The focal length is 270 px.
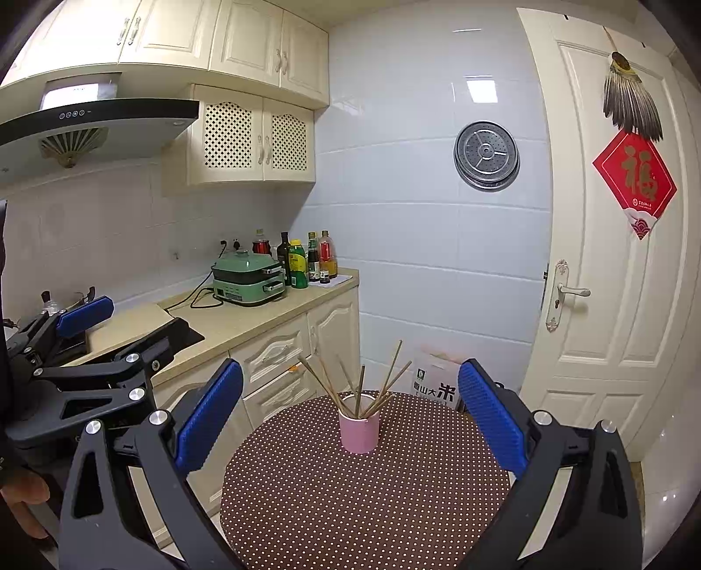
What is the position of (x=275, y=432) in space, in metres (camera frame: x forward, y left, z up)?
(0.536, 0.169, -0.335)

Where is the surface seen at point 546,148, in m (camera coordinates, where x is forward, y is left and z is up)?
(0.757, -0.777, 0.541)

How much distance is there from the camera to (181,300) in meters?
1.10

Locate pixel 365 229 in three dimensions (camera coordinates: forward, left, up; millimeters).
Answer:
(1326, -75, 281)

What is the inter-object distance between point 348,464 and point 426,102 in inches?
52.01

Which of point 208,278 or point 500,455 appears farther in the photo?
point 208,278

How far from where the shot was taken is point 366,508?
0.35 m

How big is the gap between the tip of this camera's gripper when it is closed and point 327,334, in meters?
1.16

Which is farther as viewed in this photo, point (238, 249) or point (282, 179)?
point (238, 249)

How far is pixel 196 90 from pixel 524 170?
1.34 meters

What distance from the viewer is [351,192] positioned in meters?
1.31

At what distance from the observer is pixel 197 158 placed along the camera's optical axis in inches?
32.76

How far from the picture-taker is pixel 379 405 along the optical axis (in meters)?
0.48

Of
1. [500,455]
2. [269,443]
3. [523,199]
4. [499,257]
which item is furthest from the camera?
[499,257]

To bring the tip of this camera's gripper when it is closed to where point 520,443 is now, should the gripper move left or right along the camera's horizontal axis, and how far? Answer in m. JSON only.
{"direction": "right", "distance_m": 0.054}

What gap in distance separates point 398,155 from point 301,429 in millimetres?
1135

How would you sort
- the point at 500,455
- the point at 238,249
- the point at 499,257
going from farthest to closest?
the point at 238,249 → the point at 499,257 → the point at 500,455

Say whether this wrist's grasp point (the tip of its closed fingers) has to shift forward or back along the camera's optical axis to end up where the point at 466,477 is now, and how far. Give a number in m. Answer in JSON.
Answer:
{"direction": "forward", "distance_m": 0.253}

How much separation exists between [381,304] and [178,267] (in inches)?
41.06

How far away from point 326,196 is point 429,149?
0.60m

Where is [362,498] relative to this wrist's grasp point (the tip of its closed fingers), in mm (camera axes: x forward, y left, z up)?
(240, -20, -341)

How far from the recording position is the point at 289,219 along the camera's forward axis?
1.58 m

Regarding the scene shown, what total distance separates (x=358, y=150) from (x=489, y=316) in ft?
3.29

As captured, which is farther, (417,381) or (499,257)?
(417,381)

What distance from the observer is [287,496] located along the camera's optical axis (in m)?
0.37

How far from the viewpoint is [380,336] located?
4.740 ft

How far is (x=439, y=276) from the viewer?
1.18 m
